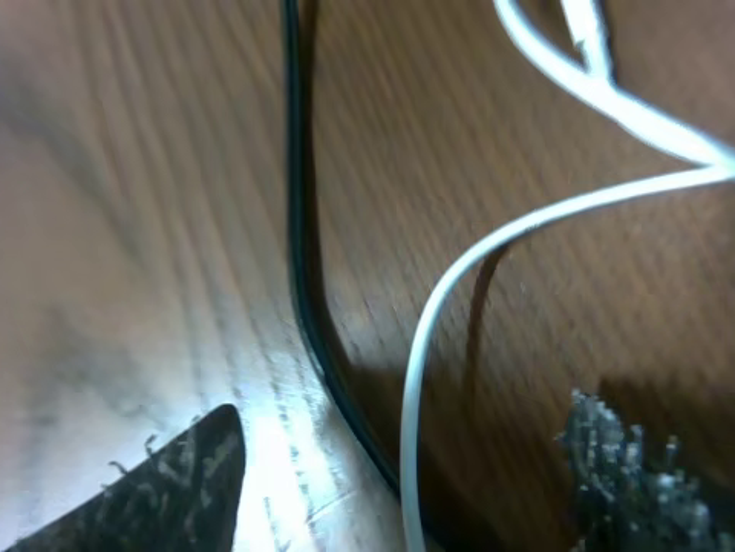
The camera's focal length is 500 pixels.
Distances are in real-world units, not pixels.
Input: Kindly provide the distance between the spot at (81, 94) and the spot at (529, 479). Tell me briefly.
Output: About 0.162 metres, straight-line.
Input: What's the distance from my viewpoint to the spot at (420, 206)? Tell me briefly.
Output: Looks like 0.119 metres.
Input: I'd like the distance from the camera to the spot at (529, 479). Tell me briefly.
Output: About 0.106 metres from the camera.
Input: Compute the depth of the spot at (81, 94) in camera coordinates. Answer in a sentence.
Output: It's about 0.152 metres away.
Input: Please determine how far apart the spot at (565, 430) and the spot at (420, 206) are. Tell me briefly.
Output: Best guess: 0.060 metres.
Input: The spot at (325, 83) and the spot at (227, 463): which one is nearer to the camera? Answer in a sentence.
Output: The spot at (227, 463) is nearer the lens.
